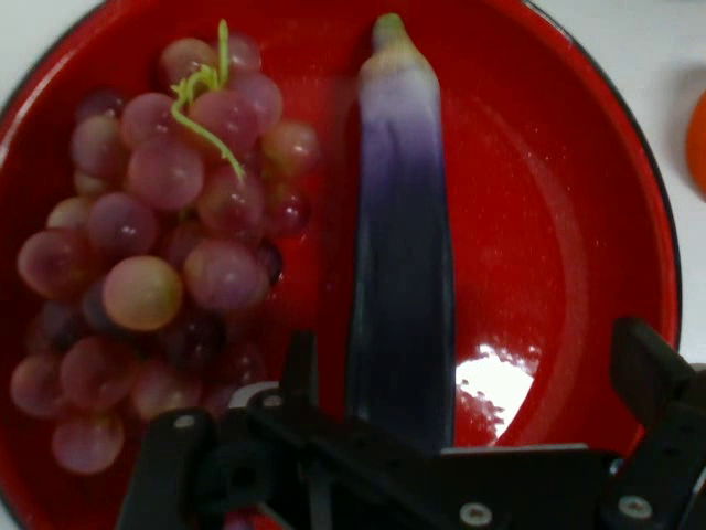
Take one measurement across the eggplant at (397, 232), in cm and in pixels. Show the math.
Physical size ≈ 3.0 cm
Opposite edges: (357, 232), (449, 232)
Size in the image = 449 − 357 = 92 px
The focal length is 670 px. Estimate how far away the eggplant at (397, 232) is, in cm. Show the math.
Depth = focal length × physical size ÷ size in the image = 670 × 3.0 ÷ 92 = 21.8 cm
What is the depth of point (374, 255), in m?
0.218
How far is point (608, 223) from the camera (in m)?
0.249
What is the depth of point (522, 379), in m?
0.257
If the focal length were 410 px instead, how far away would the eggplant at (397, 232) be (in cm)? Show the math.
Depth = focal length × physical size ÷ size in the image = 410 × 3.0 ÷ 92 = 13.4 cm
